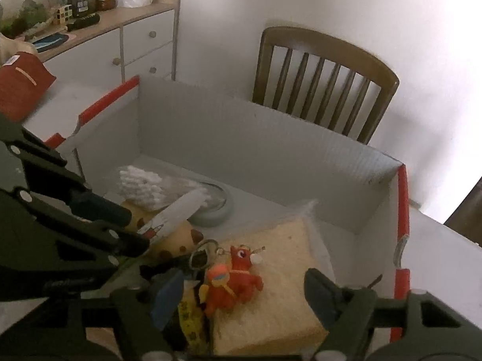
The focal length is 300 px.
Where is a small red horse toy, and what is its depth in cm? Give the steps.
Location: (228, 285)
Opposite edges: (206, 281), (262, 282)
Size in pixels = √((262 - 206)² + (282 - 281)²) = 56 px
True size ≈ 3.7 cm
Distance from the camera = focal length × true size / size in pixels = 300 × 3.7 / 56 = 19.8 cm
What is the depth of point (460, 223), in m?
1.519
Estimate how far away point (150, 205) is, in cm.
22.5
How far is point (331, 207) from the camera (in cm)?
29.9
